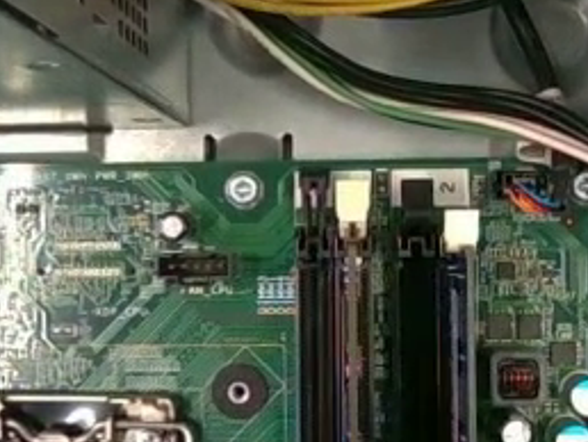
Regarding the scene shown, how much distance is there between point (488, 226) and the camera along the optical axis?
0.190m

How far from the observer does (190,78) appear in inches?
8.04

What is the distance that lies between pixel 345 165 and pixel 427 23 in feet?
0.121

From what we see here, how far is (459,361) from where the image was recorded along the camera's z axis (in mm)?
175

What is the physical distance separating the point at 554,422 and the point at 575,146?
0.184ft

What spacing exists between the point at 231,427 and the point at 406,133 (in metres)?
0.074

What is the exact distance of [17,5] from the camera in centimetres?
10.2

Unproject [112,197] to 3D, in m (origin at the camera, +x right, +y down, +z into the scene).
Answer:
(-0.039, -0.005, 0.197)

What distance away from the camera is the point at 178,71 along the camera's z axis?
19.3 centimetres

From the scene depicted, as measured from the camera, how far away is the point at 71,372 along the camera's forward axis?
19.6 cm

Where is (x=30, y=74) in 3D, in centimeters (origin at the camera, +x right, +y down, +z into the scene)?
(-4.0, -2.2, 13.7)

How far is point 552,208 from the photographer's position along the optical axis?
0.189 m

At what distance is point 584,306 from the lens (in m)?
0.189

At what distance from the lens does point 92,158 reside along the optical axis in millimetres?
200

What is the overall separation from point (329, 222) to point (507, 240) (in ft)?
0.124

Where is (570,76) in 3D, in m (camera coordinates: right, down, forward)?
(0.060, -0.031, 0.196)

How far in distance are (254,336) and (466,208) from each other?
0.052m

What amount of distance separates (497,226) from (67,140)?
9.5cm
